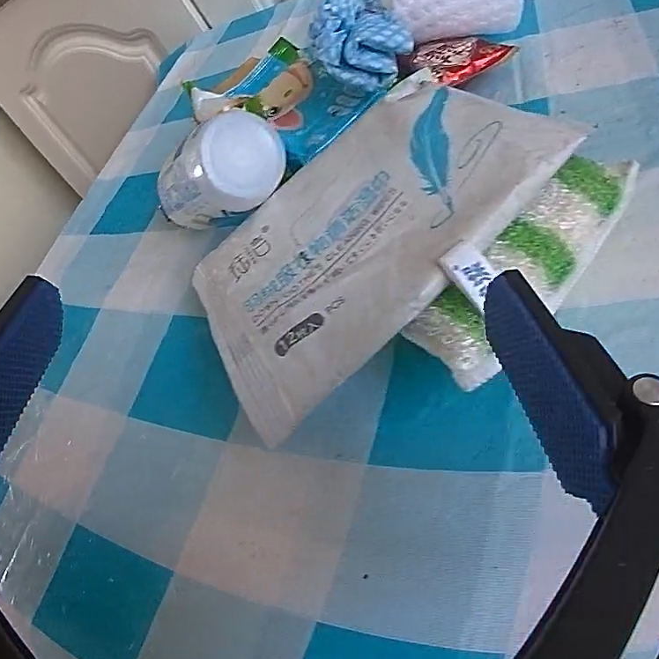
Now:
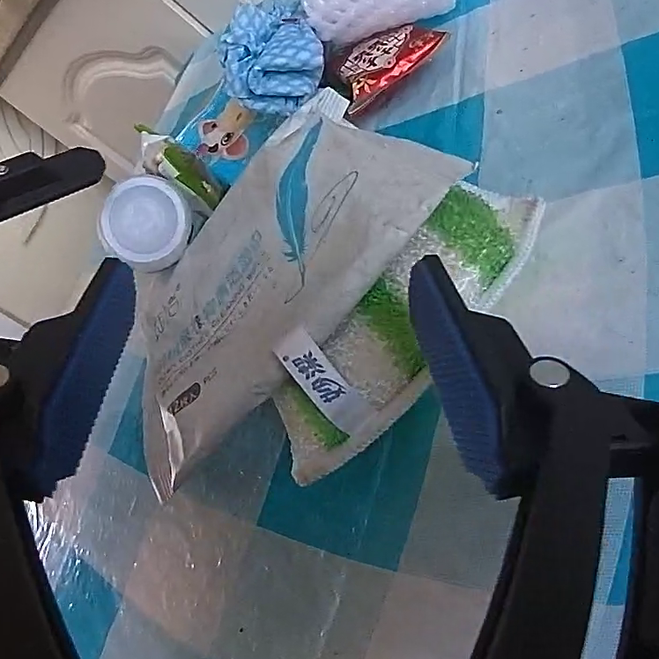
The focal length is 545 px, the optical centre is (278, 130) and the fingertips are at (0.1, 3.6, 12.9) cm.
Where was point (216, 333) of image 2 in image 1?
[333, 265]
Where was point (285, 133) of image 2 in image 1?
[401, 94]
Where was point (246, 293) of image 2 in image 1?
[372, 227]
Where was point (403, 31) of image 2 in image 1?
[469, 40]
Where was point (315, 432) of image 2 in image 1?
[472, 340]
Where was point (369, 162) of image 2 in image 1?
[508, 116]
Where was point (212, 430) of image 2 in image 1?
[348, 353]
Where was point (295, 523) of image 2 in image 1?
[424, 453]
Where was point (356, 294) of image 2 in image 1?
[510, 217]
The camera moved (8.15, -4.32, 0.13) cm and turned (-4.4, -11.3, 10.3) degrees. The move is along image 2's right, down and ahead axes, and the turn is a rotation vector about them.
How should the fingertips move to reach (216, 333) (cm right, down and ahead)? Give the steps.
Match in image 1: (333, 265)
Lens distortion: small
With the camera's turn undone = (333, 265) rotated by (4.4, 11.3, -10.3) degrees = (464, 204)
Parallax in x = 464 - 216 = 248 px
Pixels from centre = 464 - 278 = 186 px
Depth = (focal length * move right - pixels from centre * move ahead) / parallax = (545 * 8.15 - 186 * 0.13) / 248 = (4441.75 - 24.18) / 248 = 4417.57 / 248 = 17.8 cm
Right of the camera: about -2.1 cm
Down from the camera: about 7.0 cm
Offset = (right, down, depth) - fingertips = (-2.1, 7.0, 17.8) - (0.1, 3.6, 12.9) = (-2.2, 3.4, 4.9) cm
Would the fingertips close on that exact spot? no
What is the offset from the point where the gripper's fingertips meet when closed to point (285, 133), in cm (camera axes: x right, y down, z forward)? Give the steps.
Match in image 1: (401, 94)
Lens distortion: small
With the camera's turn undone = (401, 94) rotated by (4.4, 11.3, -10.3) degrees = (509, 15)
Parallax in x = 509 - 285 = 224 px
Pixels from centre = 509 - 278 = 231 px
Depth = (focal length * move right - pixels from centre * move ahead) / parallax = (545 * 8.15 - 231 * 0.13) / 224 = (4441.75 - 30.03) / 224 = 4411.72 / 224 = 19.7 cm
Right of the camera = (x - centre x) * depth / focal length = (285 - 278) * 19.7 / 545 = 0.3 cm
Down from the camera = (y - centre y) * depth / focal length = (133 - 130) * 19.7 / 545 = 0.1 cm
Offset = (right, down, depth) - fingertips = (0.3, 0.1, 19.7) - (0.1, 3.6, 12.9) = (0.2, -3.5, 6.8) cm
Would the fingertips close on that exact spot? no
